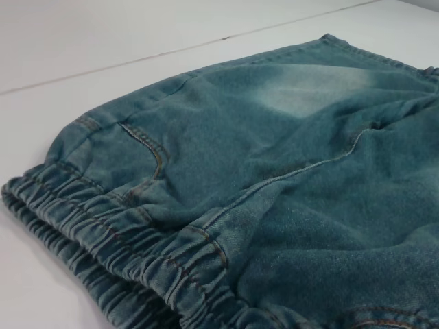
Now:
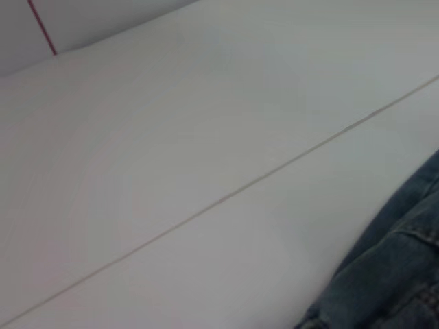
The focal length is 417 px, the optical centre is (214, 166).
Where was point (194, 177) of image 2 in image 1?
out of view
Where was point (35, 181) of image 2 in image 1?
out of view
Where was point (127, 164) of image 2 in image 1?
out of view
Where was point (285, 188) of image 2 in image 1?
[73, 87]
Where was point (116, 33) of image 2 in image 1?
out of view
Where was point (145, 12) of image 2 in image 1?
out of view
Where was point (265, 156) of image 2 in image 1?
[61, 65]
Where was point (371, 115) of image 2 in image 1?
[159, 53]
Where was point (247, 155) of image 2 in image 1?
[44, 63]
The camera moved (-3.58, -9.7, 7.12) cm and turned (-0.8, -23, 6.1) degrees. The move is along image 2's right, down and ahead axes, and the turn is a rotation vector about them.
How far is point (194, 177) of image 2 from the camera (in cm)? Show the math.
Match in image 1: out of view, so can't triangulate
Depth ≈ 40.7 cm
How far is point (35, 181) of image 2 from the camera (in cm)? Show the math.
Match in image 1: out of view, so can't triangulate
Depth ≈ 46.8 cm
